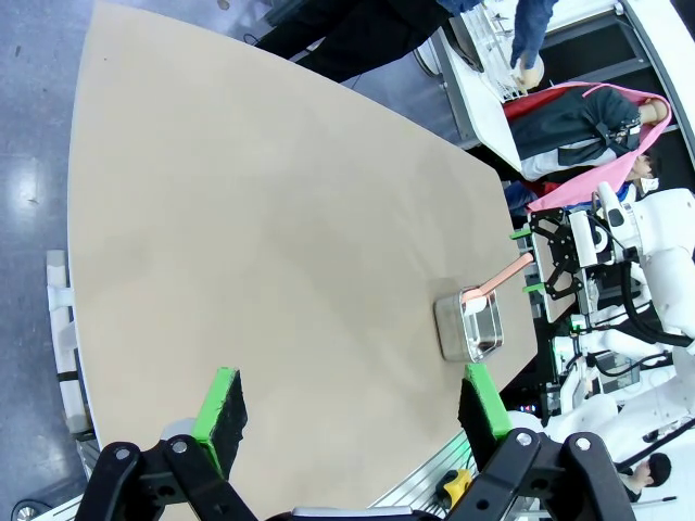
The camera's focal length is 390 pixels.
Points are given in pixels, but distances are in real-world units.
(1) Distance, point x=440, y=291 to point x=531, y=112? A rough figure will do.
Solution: 1628 millimetres
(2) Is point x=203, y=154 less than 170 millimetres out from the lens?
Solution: no
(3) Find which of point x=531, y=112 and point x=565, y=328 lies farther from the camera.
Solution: point x=565, y=328
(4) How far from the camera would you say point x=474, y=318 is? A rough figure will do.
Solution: 754 millimetres
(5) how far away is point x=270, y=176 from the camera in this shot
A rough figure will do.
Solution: 429 millimetres
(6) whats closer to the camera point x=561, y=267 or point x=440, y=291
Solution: point x=561, y=267
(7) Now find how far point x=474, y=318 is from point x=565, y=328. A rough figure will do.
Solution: 1745 millimetres
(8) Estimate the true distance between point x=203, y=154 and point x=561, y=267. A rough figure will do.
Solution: 539 millimetres
